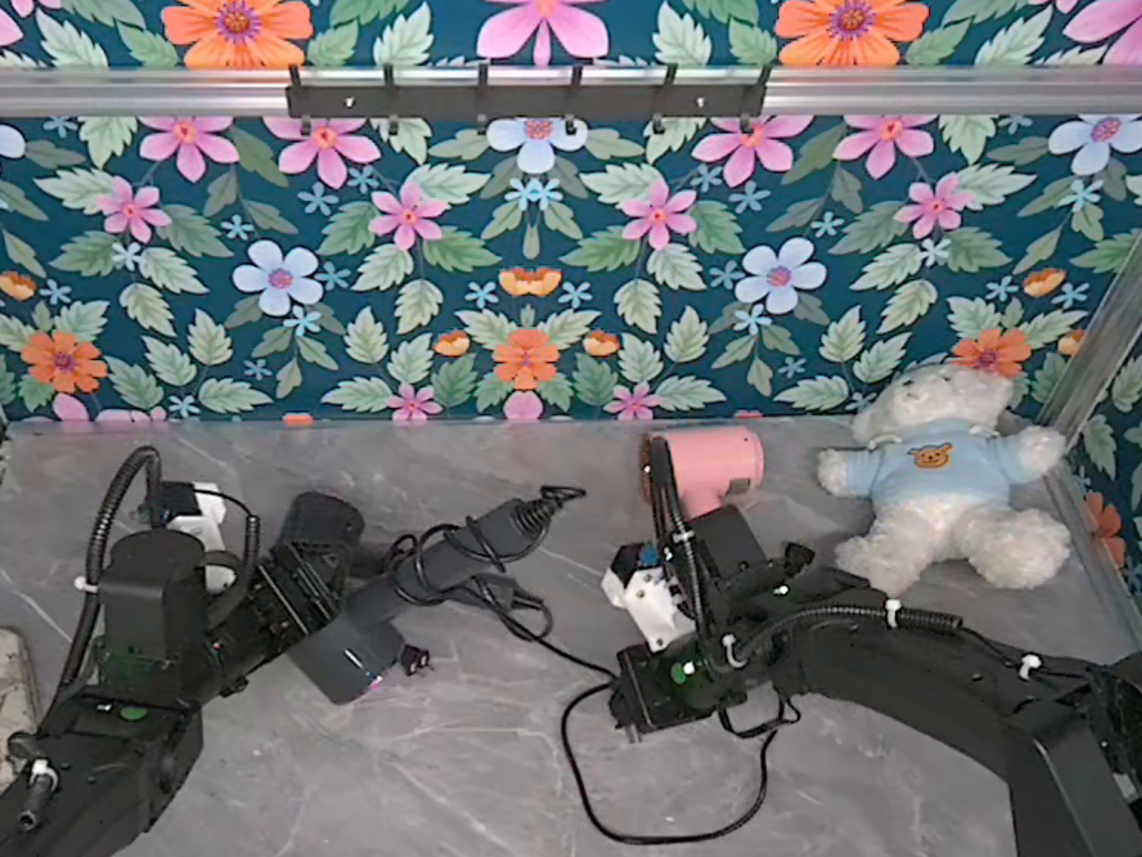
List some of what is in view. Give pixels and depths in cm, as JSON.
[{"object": "black hook rail", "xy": [390, 101], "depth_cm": 93.4}]
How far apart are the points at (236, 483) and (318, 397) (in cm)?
14.0
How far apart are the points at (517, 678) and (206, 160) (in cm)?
54.9
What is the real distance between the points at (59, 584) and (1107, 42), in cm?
105.2
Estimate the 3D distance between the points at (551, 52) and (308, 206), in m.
0.266
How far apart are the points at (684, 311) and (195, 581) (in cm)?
66.1
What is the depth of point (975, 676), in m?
0.578
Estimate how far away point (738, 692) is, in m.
0.813
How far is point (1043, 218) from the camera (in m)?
1.069
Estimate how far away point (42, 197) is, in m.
1.044
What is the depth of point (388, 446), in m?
1.216
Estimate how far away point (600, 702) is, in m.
1.015
